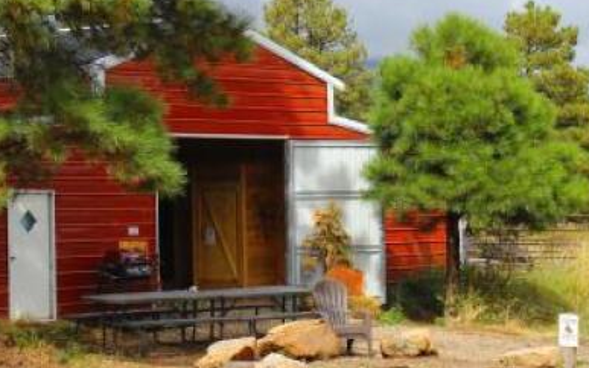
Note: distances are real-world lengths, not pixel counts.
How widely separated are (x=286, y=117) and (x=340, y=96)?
20.8 metres

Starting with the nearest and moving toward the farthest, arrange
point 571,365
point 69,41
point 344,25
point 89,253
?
1. point 571,365
2. point 69,41
3. point 89,253
4. point 344,25

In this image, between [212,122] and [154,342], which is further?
[212,122]

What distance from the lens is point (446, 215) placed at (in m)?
21.0

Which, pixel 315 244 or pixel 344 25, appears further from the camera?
pixel 344 25

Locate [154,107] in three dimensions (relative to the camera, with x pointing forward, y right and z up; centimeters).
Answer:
(1378, -140, 77)

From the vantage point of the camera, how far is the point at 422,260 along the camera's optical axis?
77.2 feet

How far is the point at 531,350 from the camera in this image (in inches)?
591

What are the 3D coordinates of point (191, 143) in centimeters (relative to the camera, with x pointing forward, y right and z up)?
(2289, -172, 67)

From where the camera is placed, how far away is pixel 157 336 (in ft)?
57.3

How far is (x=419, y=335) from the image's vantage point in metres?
16.2

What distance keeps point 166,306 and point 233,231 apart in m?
3.62

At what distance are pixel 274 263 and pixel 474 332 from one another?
4140 millimetres

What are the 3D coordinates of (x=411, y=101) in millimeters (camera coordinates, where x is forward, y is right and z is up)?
(20152, 1716, 1215)

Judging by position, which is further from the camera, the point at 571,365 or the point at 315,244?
the point at 315,244

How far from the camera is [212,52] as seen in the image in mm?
15230

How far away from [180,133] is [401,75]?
350 cm

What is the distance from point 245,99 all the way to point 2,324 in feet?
19.0

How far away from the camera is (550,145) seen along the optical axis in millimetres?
20161

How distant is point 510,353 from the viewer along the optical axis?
15066mm

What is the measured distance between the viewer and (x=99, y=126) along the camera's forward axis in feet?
42.6

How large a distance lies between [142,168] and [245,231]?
9.33 meters

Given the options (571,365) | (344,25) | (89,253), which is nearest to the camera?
(571,365)
